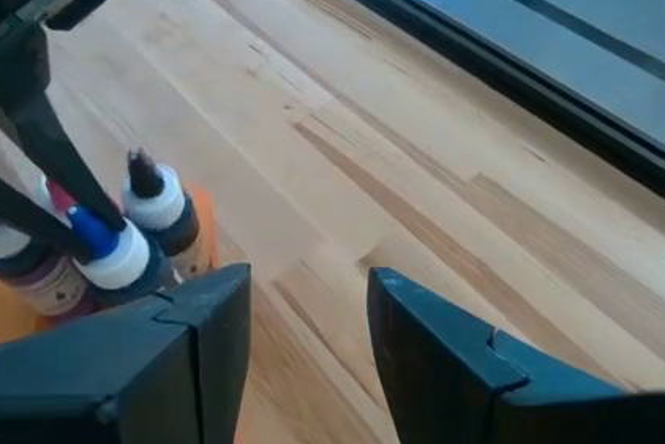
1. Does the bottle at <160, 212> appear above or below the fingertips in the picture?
above
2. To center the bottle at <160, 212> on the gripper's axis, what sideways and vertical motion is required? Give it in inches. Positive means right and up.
-2.3, -1.2
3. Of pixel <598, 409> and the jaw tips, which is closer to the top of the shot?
the jaw tips
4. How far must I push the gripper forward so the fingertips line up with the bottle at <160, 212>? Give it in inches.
4.5
